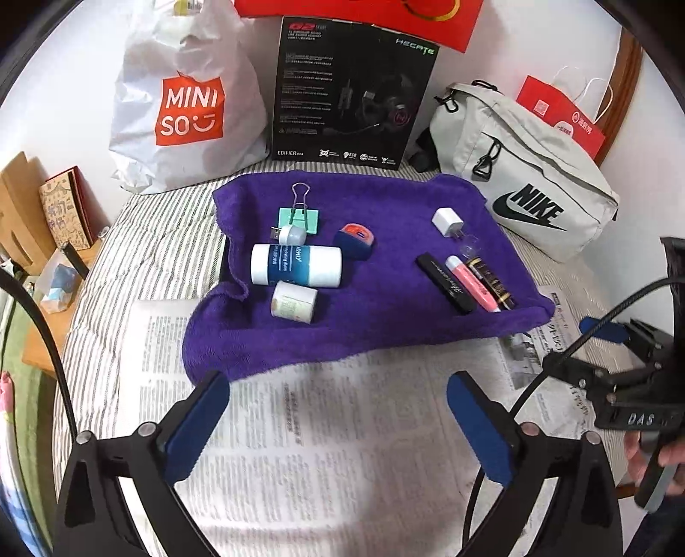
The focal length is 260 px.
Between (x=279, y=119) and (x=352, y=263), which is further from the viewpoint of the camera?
(x=279, y=119)

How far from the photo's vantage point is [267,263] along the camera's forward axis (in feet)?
0.68

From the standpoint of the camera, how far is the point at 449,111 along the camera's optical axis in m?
0.35

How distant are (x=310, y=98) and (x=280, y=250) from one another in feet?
0.80

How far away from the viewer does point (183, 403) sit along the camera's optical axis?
7.3 cm

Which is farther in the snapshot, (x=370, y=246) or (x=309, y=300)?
(x=370, y=246)

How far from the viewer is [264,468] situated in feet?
0.47

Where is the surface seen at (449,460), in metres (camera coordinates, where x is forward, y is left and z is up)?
(0.161, -0.087, -0.144)

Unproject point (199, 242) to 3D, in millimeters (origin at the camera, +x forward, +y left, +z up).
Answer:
(258, 156, 41)

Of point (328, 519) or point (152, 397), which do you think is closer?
point (328, 519)

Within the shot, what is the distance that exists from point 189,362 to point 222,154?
0.861 feet

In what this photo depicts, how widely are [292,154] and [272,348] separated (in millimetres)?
314

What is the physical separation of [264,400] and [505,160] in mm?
424

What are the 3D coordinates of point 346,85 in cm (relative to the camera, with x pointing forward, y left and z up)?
(28.9, -0.6, 26.5)

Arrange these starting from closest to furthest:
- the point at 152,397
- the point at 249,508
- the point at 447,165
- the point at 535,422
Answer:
the point at 249,508 → the point at 152,397 → the point at 535,422 → the point at 447,165

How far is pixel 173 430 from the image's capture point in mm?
59

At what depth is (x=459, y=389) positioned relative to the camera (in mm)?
93

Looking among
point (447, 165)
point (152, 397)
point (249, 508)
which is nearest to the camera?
point (249, 508)

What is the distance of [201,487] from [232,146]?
36.8cm

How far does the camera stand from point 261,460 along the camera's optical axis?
0.15m

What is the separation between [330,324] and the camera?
21.9cm

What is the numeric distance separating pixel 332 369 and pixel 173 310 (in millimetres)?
152

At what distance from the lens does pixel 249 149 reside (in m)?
0.33
